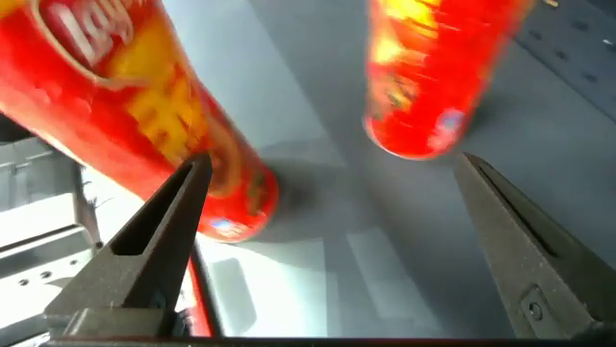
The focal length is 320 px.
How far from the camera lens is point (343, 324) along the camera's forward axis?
18.9cm

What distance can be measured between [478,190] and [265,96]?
205mm

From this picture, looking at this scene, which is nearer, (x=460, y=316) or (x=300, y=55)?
(x=460, y=316)

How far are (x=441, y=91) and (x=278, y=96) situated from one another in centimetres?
14.7

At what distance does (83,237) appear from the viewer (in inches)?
16.37

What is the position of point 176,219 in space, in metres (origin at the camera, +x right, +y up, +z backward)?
(-0.038, -0.014, -0.091)

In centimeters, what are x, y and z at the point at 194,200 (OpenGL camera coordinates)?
(-3.8, -0.9, -10.6)

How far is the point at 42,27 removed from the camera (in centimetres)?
7.7

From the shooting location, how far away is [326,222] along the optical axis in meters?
0.217

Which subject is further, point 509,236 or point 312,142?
point 312,142

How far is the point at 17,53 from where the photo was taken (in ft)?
0.256

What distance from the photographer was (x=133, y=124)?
0.108 m

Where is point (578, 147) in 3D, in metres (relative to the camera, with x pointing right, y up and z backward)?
(0.180, 0.016, -0.207)

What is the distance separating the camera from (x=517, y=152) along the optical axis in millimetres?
213

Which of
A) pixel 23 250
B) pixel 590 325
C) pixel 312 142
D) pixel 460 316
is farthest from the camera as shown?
pixel 23 250

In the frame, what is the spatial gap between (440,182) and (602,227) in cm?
9.2

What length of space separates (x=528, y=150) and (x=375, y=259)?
0.128 m

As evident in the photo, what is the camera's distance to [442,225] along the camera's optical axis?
20.3 centimetres

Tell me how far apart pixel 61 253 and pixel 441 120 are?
1.578 ft

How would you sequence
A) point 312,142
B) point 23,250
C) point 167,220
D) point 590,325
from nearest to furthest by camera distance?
1. point 590,325
2. point 167,220
3. point 312,142
4. point 23,250

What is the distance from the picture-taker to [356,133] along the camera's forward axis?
9.51 inches

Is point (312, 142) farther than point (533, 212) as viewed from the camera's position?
Yes
